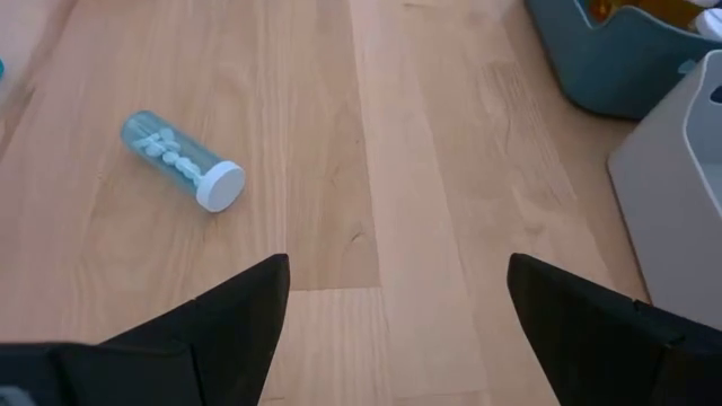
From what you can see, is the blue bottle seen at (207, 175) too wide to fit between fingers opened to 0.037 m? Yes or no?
No
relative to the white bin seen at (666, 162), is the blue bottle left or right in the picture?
Left
